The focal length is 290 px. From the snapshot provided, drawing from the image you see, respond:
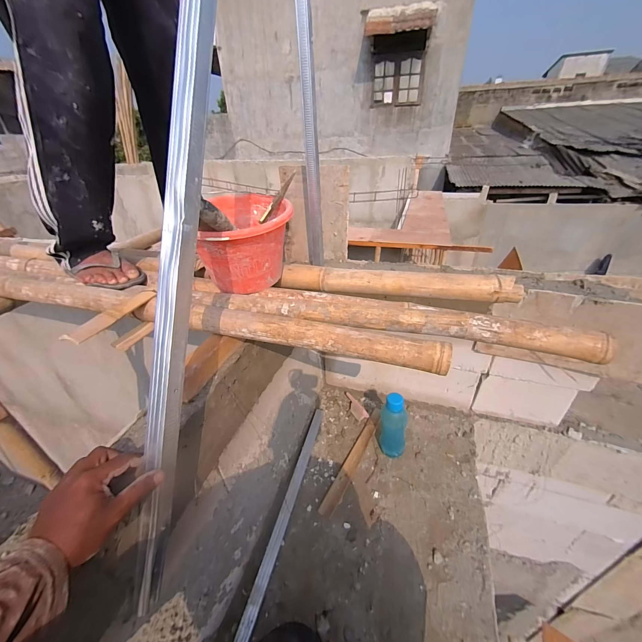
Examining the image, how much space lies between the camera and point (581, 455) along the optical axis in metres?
1.053

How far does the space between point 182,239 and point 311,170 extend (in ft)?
1.857

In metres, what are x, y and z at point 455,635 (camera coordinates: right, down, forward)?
(0.302, 0.709, 0.658)

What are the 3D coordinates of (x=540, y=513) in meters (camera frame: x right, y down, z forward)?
(0.954, 0.837, 1.271)

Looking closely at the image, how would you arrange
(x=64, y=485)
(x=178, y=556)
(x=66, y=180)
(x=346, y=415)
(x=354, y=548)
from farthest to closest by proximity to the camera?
1. (x=346, y=415)
2. (x=354, y=548)
3. (x=66, y=180)
4. (x=178, y=556)
5. (x=64, y=485)

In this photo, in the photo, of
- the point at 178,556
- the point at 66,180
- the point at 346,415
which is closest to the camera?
the point at 178,556

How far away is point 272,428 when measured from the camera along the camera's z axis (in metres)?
0.818

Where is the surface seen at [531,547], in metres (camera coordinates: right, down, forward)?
(1.011, 1.092, 1.405)

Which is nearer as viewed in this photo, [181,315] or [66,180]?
[181,315]

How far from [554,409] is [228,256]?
116.8cm

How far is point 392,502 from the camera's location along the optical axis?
90.1 centimetres

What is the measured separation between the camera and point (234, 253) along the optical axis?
56.0 cm

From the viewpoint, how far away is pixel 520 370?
0.974 metres

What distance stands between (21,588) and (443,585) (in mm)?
850

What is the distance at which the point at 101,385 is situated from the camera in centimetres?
185.0

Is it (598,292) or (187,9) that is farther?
(598,292)

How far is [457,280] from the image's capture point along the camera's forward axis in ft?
2.070

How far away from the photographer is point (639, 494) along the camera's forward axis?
3.467 ft

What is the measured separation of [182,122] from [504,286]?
0.629 m

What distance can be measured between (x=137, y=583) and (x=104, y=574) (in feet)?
0.222

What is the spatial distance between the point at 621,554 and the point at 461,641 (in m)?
1.156

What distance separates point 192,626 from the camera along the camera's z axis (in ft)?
1.831

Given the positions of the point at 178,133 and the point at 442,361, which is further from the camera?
the point at 442,361
